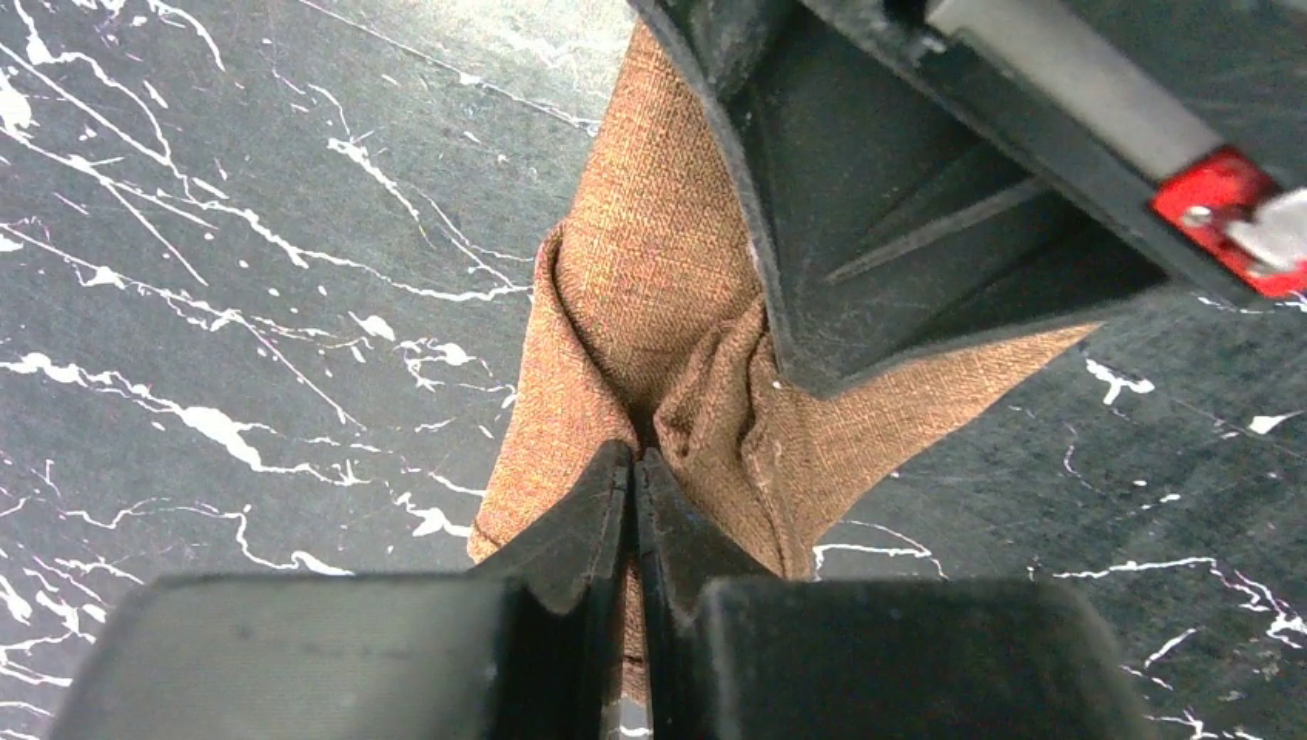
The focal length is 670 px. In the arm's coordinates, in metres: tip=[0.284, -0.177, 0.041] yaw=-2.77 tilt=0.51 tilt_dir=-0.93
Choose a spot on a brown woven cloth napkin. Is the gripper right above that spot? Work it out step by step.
Brown woven cloth napkin: pixel (646, 355)
Going straight down, the gripper lands at: (636, 436)
Error right in the picture ≈ 0.002 m
Error up in the picture ≈ 0.020 m
Picture right, in the arm's axes = (cos(yaw), sin(yaw)) = (cos(-2.77), sin(-2.77)) = (-0.932, -0.363)
Picture up, in the arm's axes = (-sin(yaw), cos(yaw)) = (0.363, -0.932)
Move = error right × picture right + error up × picture up = 0.002 × (-0.932, -0.363) + 0.020 × (0.363, -0.932) = (0.005, -0.019) m
Target = tip + move = (0.284, -0.177) + (0.005, -0.019) = (0.289, -0.196) m
Length of the move = √(0.005² + (-0.019)²) = 0.01965 m
Lined up (within 0.02 m)? 0.01965 < 0.02, so yes
